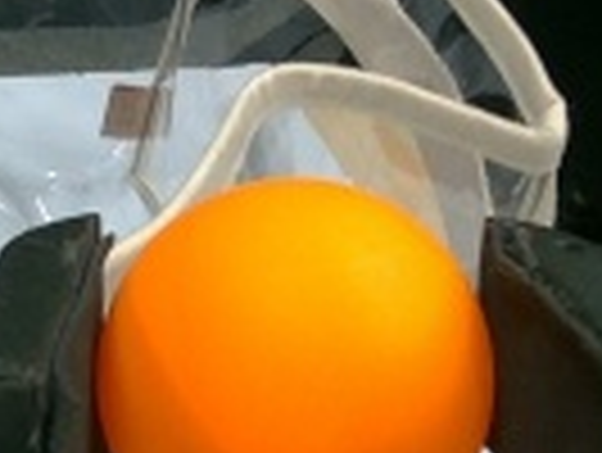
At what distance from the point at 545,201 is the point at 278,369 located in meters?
0.157

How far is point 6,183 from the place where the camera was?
0.425 m

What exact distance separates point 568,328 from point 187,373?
33mm

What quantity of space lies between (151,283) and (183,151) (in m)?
0.385

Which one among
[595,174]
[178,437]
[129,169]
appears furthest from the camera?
[595,174]

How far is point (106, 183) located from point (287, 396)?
0.382 metres

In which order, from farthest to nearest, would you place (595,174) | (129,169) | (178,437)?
(595,174), (129,169), (178,437)

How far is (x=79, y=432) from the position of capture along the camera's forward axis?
3.33 inches

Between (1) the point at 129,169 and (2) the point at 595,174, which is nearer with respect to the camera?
(1) the point at 129,169

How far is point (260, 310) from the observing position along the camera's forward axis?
0.287 ft

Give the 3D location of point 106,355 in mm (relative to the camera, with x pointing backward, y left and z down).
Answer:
(-93, 19, 12)

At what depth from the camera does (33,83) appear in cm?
48.8

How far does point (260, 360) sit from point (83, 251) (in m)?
0.024

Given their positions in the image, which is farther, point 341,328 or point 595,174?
point 595,174

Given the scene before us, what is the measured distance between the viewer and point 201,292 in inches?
3.52

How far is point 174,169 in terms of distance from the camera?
1.539 ft

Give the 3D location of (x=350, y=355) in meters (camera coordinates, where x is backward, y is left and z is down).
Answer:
(-0.086, -0.004, 0.011)

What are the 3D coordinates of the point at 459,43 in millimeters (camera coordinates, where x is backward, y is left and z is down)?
(-270, -42, -49)

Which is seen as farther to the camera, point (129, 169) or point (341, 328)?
point (129, 169)

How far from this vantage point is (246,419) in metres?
0.085

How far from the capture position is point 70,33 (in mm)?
460

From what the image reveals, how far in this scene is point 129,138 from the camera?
44.8 cm

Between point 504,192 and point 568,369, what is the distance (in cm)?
16.3
